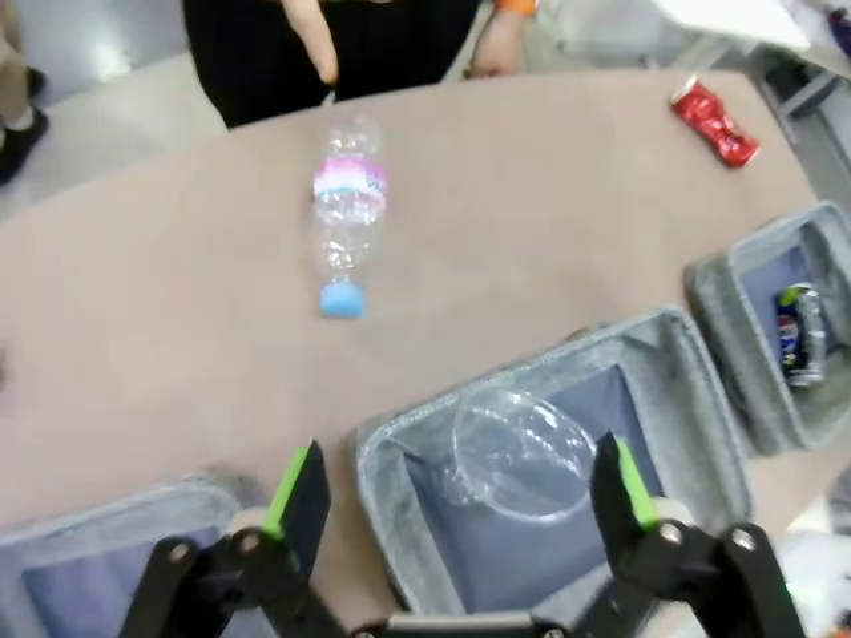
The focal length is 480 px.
**Question:** If a pan meant to centre the red can at [696, 103] went the wrong way, which edge of the view would the red can at [696, 103] drift toward, left or right?
**Answer:** right

**Question:** If this photo were mirrored left-to-right, would the red can at [696, 103] then appear to the left of the bottle at [350, 185]?
**Answer:** yes

